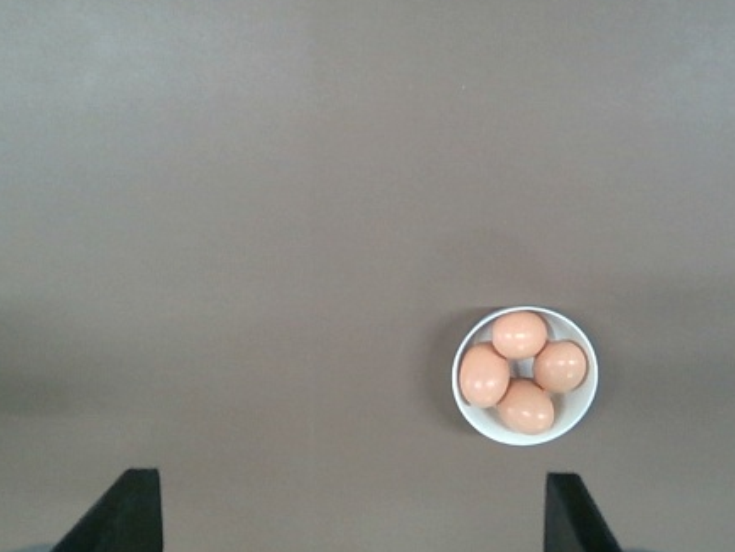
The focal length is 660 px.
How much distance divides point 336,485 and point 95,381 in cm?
23.8

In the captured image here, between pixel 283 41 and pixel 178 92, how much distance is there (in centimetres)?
9.8

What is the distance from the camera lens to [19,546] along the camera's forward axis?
64.6cm

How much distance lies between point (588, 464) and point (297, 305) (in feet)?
0.988

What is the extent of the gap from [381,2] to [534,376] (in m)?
0.334

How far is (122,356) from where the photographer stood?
1.974ft

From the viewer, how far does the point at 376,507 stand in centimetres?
61.6

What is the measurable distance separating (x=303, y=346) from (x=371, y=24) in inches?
11.06

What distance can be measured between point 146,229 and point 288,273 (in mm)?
129

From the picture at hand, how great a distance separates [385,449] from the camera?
60.4 cm

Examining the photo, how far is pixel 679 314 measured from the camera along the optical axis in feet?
1.837

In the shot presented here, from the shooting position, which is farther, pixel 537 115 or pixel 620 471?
pixel 620 471

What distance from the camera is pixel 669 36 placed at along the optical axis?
51.3 centimetres

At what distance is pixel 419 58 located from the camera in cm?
53.1

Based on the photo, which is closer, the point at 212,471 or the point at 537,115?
the point at 537,115

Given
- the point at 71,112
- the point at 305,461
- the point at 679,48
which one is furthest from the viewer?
the point at 305,461

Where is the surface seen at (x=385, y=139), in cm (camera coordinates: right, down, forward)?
(1.5, -11.5, 54.6)

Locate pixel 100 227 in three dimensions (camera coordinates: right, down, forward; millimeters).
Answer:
(-231, -42, 579)

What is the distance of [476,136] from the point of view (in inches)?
21.29

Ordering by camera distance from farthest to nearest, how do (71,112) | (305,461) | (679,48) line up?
(305,461) > (71,112) > (679,48)

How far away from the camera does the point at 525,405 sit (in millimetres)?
530

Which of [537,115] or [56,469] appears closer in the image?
[537,115]

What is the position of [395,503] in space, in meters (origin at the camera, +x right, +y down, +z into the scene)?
(0.027, 0.210, 0.614)
